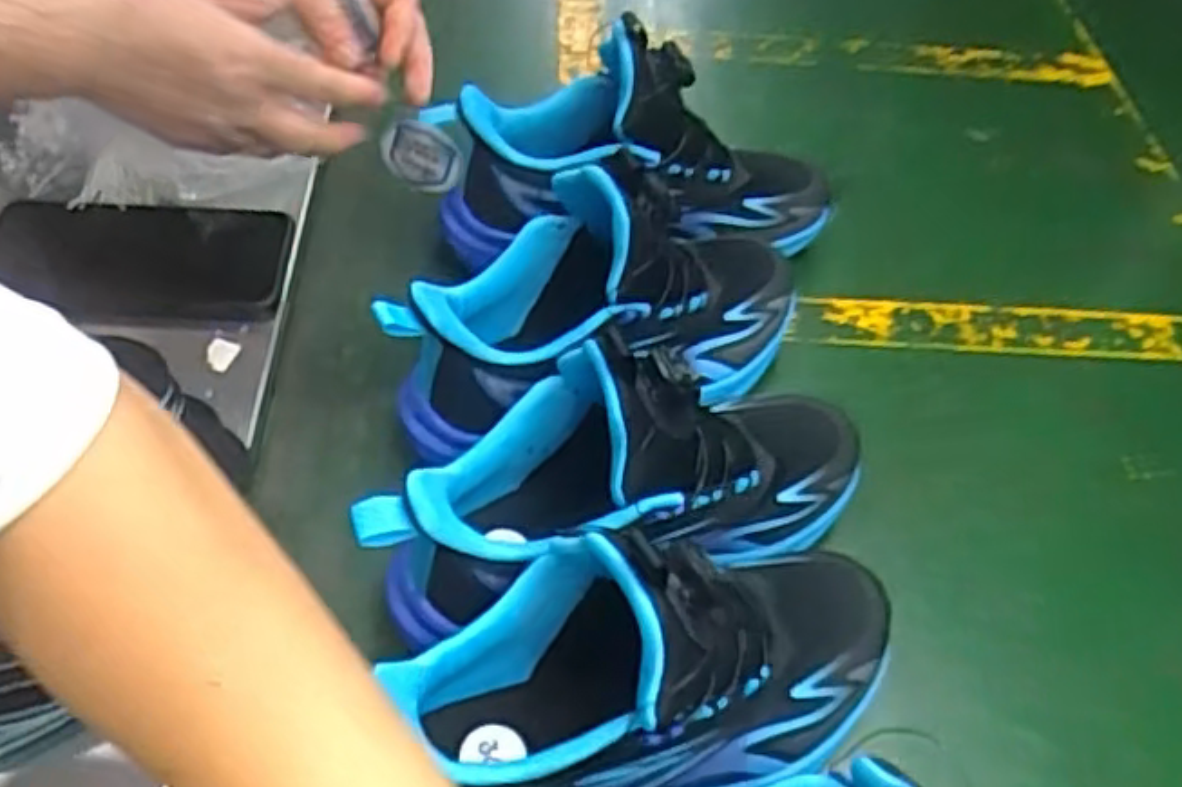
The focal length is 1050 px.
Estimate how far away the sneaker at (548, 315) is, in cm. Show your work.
Edge pixels: (389, 336), (778, 253)
True size across the line of sight ≈ 20.5 cm
Size in pixels = √((778 − 389)² + (336 − 253)²) = 398 px
Distance from the camera = focal length × true size / size in pixels = 1050 × 20.5 / 398 = 54.1 cm
